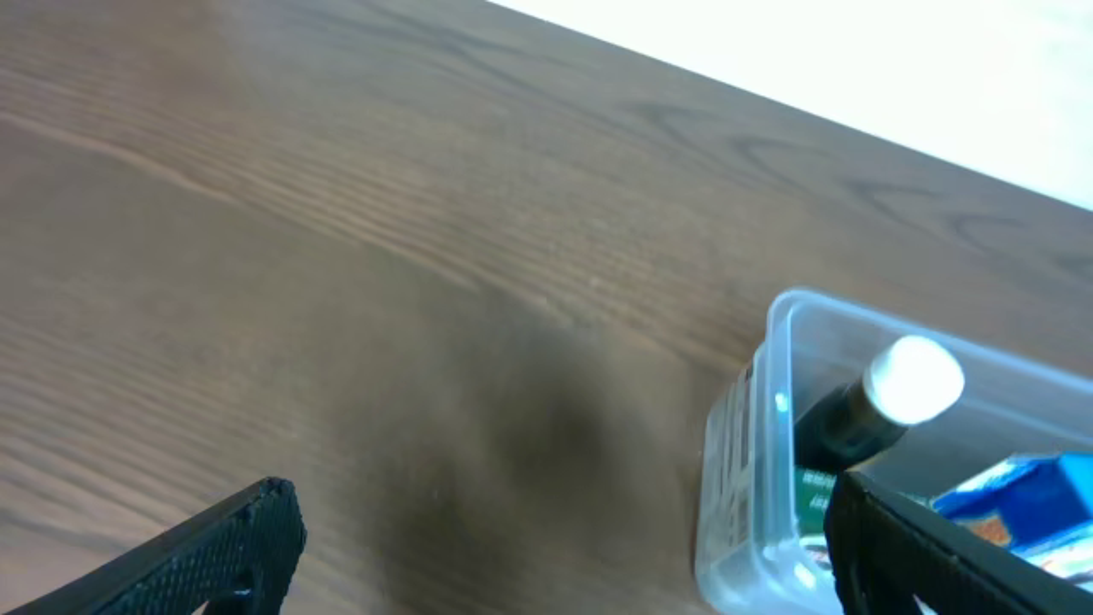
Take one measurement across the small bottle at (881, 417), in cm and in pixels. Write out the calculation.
Actual size ≈ 3.0 cm
Edge pixels: (854, 381), (898, 440)
Size in the image = √((898 − 854)² + (440 − 381)²) = 74 px
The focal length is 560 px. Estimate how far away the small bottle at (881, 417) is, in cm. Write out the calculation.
Distance from the camera = focal length × actual size ÷ size in the image = 560 × 3.0 ÷ 74 = 22.7 cm
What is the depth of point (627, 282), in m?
0.368
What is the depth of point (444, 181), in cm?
38.8
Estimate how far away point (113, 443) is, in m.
0.249
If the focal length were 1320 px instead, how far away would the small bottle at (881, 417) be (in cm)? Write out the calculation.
Distance from the camera = focal length × actual size ÷ size in the image = 1320 × 3.0 ÷ 74 = 53.5 cm
